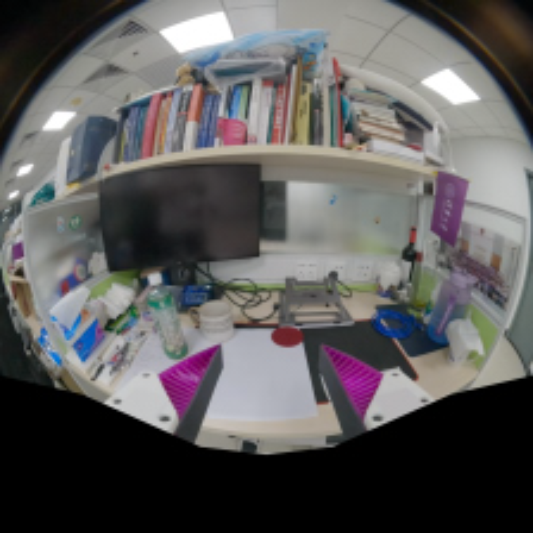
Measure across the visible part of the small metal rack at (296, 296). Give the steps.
True size ≈ 18.9 cm
Edge pixels: (281, 301), (339, 301)
Size in the image = 339 − 281 = 58 px
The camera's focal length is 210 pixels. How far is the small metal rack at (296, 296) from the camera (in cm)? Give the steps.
Depth = focal length × true size ÷ size in the image = 210 × 18.9 ÷ 58 = 68.4 cm
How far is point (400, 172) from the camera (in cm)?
49.1
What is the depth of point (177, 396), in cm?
8.3
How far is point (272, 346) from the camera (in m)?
0.505
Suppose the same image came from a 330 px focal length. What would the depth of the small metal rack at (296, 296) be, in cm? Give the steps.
Depth = focal length × true size ÷ size in the image = 330 × 18.9 ÷ 58 = 107.5 cm
